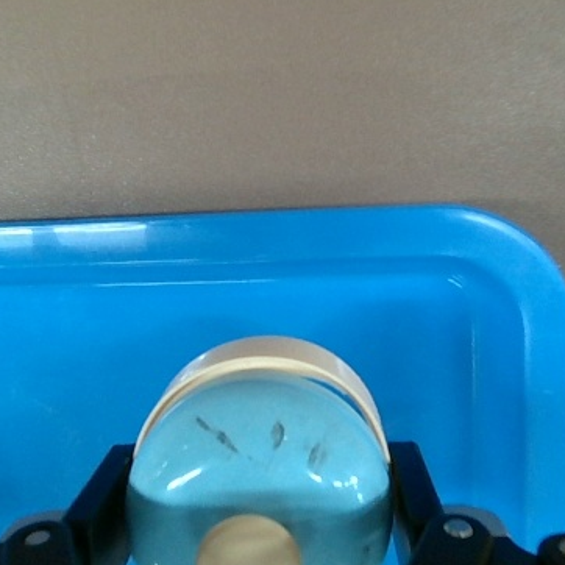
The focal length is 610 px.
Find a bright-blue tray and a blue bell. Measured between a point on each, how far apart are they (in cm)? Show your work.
Bright-blue tray: at (270, 292), depth: about 20.2 cm
Blue bell: at (259, 493), depth: about 11.5 cm
Gap in the image plane: about 3.2 cm
Depth gap = 20.2 - 11.5 = 8.7 cm
Total distance = sqrt(gap in the image plane^2 + depth gap^2) = sqrt(3.2^2 + 8.7^2) = 9.3 cm
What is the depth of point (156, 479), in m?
0.120
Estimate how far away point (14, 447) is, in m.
0.224
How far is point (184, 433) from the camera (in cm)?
12.2
